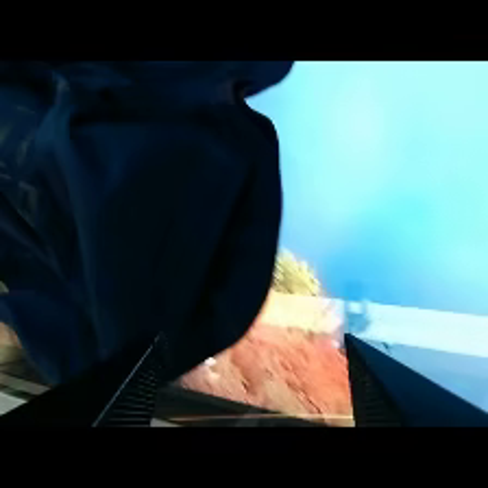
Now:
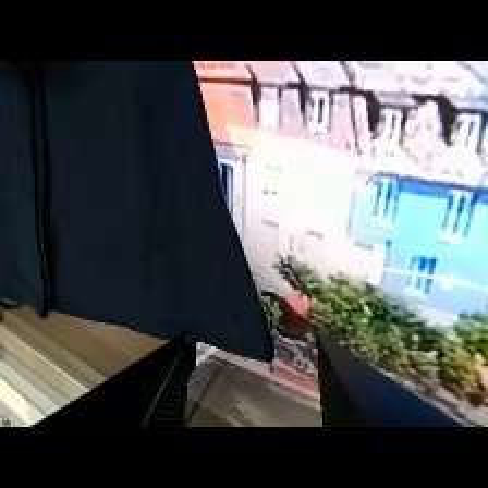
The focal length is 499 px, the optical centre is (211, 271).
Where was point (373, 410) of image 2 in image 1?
on the gripper
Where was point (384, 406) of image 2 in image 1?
on the gripper
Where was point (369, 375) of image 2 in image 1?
on the gripper
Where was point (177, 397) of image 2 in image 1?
on the gripper
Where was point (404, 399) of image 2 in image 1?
on the gripper
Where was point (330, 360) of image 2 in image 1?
on the gripper
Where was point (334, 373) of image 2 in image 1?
on the gripper
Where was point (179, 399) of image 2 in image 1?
on the gripper
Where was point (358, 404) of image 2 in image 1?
on the gripper
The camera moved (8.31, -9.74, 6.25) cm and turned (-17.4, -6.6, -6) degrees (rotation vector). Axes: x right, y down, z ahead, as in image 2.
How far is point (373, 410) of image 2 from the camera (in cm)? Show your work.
Match in image 1: it moves with the camera, so can't triangulate
Depth: about 11.2 cm
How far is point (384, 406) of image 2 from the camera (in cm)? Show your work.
Match in image 1: it moves with the camera, so can't triangulate
Depth: about 11.2 cm
